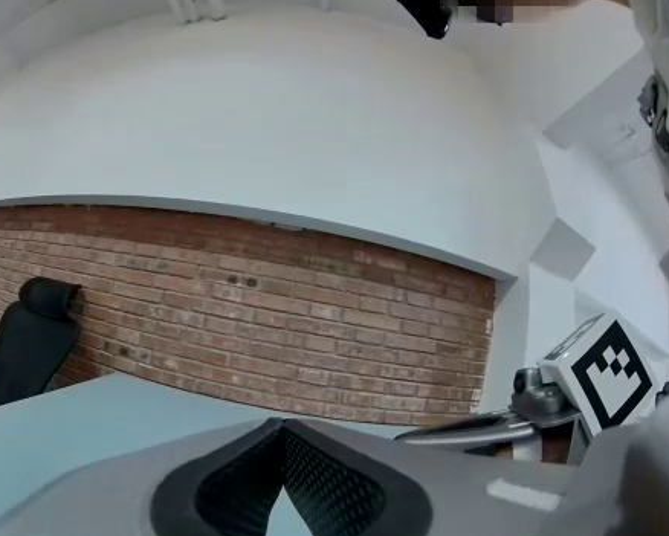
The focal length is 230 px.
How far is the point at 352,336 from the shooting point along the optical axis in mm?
817

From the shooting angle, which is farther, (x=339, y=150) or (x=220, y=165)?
(x=339, y=150)

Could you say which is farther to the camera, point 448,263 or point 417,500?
point 448,263

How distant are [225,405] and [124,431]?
0.36 metres

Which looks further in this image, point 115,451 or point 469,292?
point 469,292

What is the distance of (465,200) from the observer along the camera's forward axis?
0.92 meters

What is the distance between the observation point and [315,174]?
78.3 centimetres

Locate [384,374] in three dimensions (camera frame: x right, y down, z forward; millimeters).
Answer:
(198, 388, 812)

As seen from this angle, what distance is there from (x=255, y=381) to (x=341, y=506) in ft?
2.50

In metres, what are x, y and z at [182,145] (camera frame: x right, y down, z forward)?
(-0.529, -0.481, 0.704)

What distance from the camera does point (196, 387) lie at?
0.64m

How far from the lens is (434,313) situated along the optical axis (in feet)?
3.02

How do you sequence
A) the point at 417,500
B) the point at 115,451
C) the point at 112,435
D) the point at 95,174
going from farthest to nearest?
the point at 95,174 > the point at 112,435 > the point at 115,451 > the point at 417,500

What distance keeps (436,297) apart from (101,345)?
136.3cm

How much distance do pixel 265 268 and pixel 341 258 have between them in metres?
0.28

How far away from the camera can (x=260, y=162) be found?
2.459ft

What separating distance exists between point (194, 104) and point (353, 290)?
39.19 inches

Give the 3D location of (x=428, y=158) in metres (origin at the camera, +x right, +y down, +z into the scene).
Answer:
(0.389, -0.446, 0.925)

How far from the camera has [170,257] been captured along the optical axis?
724mm

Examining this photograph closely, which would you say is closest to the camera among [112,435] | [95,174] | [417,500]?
[417,500]

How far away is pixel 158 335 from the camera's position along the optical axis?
25.33 inches

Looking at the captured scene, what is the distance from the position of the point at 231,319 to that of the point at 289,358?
0.25m

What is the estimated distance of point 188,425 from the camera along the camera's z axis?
0.42 m
